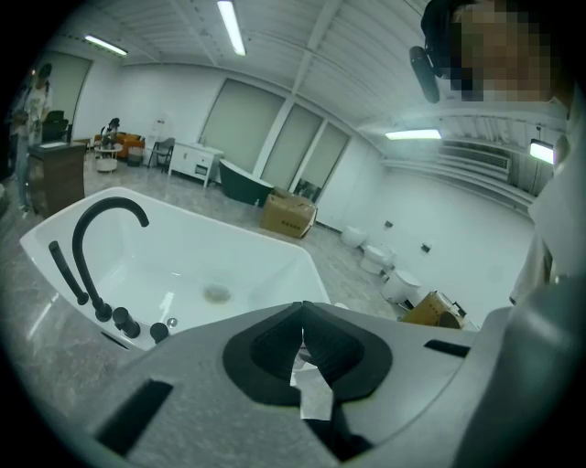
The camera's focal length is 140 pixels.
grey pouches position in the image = Not in this picture.
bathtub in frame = Y.
